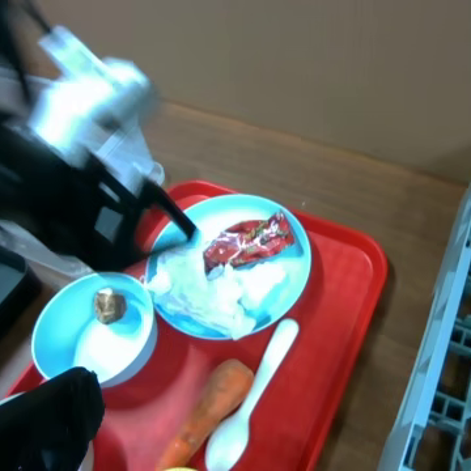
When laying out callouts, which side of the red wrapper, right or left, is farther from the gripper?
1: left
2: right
1
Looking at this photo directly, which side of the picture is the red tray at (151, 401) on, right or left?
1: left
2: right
1
